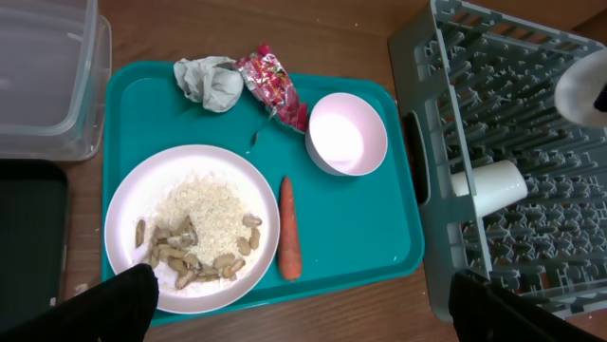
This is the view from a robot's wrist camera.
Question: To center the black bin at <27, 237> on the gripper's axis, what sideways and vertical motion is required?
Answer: 27.5 centimeters to the left and 12.0 centimeters down

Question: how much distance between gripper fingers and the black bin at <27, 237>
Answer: 34.6 centimeters

